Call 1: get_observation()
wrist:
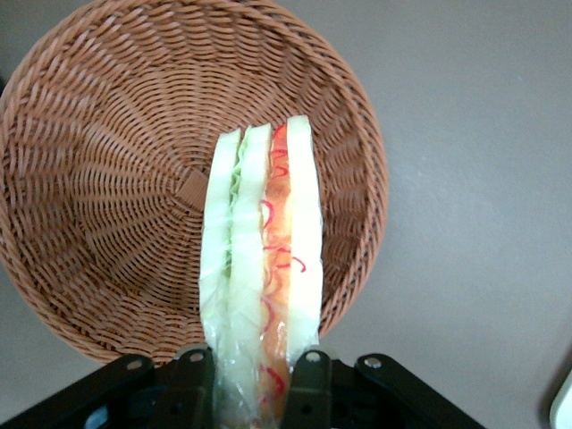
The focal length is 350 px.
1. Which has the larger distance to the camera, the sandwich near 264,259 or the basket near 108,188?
basket
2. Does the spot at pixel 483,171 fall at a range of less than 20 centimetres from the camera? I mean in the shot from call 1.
No
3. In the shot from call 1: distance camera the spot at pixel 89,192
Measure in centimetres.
29.1
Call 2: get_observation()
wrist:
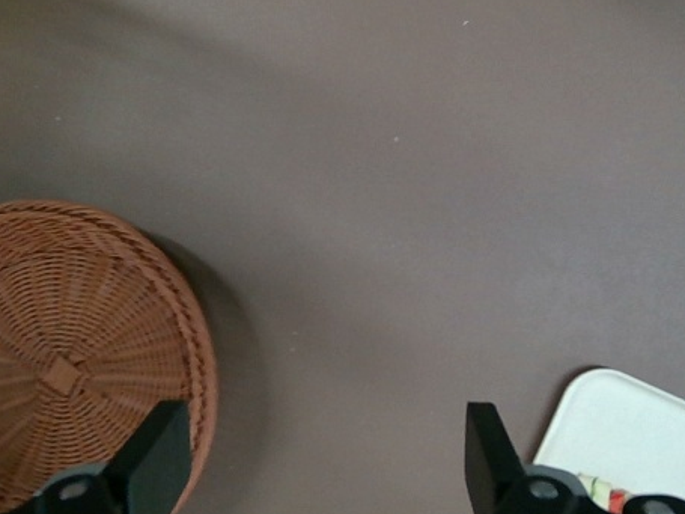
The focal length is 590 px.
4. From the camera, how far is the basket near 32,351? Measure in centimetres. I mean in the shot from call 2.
51.5
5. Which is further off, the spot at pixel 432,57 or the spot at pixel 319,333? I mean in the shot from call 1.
spot at pixel 432,57
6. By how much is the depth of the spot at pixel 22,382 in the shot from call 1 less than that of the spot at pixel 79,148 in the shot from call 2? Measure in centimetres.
20.6
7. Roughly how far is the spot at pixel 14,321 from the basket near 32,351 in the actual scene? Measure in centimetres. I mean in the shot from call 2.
3.1
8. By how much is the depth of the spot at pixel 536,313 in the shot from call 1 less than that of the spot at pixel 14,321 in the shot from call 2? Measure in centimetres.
19.3
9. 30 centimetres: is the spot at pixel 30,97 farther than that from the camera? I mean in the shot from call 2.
Yes
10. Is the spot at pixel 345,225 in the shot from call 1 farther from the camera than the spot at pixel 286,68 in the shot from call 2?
No
